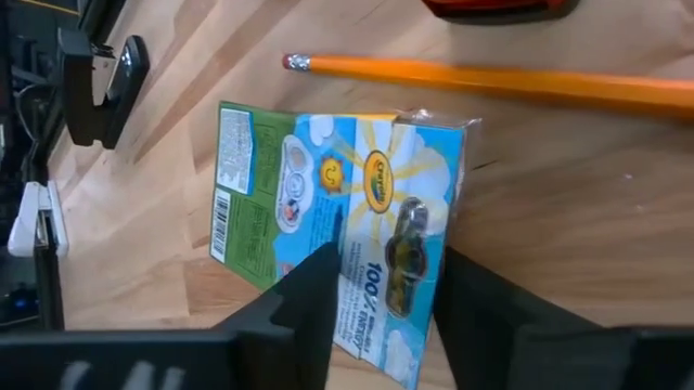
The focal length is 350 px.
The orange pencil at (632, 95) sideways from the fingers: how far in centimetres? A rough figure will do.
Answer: It's 6 cm right.
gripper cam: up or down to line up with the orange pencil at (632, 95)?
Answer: Up.
